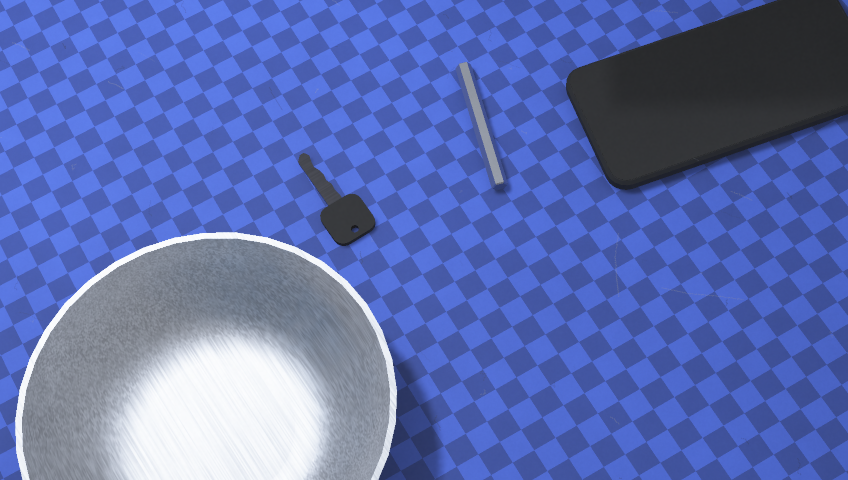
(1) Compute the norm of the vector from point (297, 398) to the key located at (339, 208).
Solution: 10.2 centimetres
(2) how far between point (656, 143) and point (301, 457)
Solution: 23.6 centimetres
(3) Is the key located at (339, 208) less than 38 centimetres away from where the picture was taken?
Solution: nope
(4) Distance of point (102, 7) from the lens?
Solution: 83.6 centimetres
